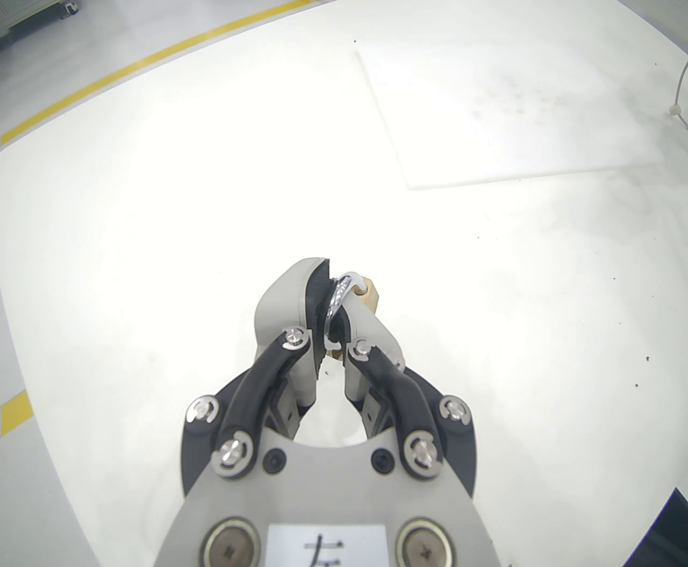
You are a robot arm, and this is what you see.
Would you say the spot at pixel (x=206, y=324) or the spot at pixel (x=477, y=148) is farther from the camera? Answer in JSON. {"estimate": "spot at pixel (x=477, y=148)"}
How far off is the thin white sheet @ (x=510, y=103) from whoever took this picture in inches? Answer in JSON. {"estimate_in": 10.0}
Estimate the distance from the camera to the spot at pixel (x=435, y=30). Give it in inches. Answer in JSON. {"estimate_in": 11.5}
